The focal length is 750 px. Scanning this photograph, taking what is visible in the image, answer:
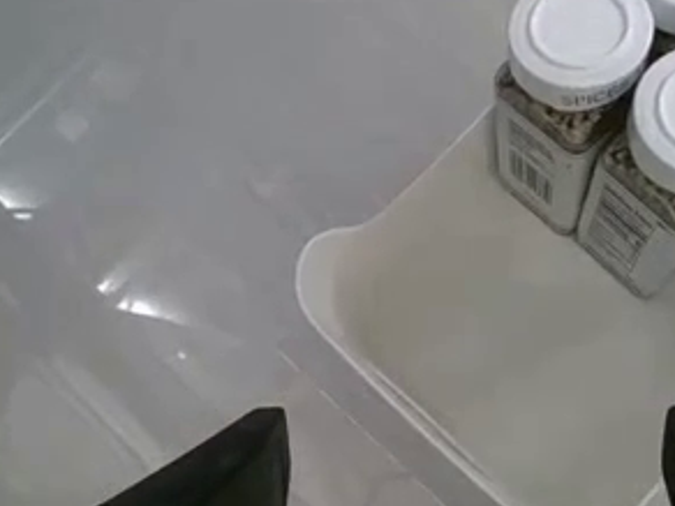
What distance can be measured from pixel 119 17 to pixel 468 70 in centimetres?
19.2

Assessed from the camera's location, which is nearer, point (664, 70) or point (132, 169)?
point (664, 70)

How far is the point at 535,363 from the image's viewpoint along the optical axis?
0.312 metres

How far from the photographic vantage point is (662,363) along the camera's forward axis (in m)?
0.300

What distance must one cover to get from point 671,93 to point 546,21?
4.6 cm

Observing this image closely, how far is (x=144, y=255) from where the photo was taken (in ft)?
1.225

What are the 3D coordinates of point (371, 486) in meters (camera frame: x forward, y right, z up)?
(0.314, 0.015, -0.100)

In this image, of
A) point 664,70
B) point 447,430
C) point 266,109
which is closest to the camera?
point 664,70

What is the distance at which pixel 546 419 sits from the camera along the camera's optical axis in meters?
0.303

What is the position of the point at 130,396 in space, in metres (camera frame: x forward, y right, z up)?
(0.350, -0.094, -0.066)

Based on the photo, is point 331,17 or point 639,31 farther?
point 331,17

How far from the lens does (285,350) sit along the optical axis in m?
0.342

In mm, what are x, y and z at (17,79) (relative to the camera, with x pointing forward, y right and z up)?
(426, -169, 92)

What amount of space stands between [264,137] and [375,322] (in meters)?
0.112

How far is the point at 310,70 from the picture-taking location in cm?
38.9

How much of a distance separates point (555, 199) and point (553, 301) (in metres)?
0.048

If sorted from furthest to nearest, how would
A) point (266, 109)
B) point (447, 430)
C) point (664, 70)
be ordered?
point (266, 109) → point (447, 430) → point (664, 70)

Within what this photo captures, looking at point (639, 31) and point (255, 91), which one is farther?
point (255, 91)

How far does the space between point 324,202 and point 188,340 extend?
0.091m

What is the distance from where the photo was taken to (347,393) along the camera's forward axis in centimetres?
32.9

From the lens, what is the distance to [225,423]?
0.336 m

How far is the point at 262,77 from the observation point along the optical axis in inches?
15.51

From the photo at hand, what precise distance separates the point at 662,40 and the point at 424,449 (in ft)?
0.603
